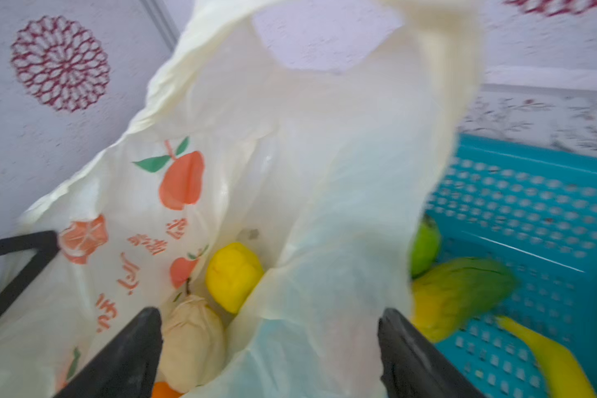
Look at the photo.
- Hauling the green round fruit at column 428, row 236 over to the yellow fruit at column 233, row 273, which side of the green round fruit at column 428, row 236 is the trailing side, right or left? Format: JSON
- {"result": "right"}
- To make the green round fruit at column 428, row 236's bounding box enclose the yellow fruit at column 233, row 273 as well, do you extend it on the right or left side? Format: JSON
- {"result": "left"}
